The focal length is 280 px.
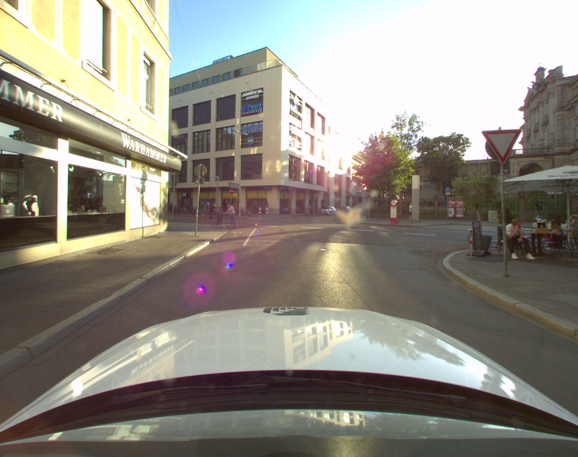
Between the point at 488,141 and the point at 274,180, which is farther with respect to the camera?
the point at 274,180

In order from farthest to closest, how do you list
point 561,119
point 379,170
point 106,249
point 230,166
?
point 230,166, point 561,119, point 379,170, point 106,249

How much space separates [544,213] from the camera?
11997 mm

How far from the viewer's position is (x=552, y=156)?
1358 inches

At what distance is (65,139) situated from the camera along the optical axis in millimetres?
6526

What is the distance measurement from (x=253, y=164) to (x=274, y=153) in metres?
29.3

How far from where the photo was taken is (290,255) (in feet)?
27.1

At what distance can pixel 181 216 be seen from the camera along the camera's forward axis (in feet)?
99.0

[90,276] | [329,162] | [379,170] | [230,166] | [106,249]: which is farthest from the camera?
[230,166]

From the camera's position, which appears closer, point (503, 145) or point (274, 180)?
point (503, 145)

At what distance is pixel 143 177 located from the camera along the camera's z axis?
35.7ft

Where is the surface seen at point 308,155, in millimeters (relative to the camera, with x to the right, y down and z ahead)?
(2894, -11097, 41698)

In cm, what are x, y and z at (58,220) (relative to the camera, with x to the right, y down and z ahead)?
(-560, -20, 656)

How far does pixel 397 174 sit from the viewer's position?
30.5 metres

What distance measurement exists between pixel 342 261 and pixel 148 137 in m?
7.75

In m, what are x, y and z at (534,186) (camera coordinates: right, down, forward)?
(10.26, -1.76, 11.71)

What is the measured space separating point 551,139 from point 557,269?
4012 cm

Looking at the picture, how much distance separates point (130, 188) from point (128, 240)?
188 cm

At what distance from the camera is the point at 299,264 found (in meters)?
7.19

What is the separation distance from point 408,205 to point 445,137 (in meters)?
42.0

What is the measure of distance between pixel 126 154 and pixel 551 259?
13673mm

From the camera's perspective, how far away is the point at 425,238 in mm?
13079

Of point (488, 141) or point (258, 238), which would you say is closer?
point (488, 141)
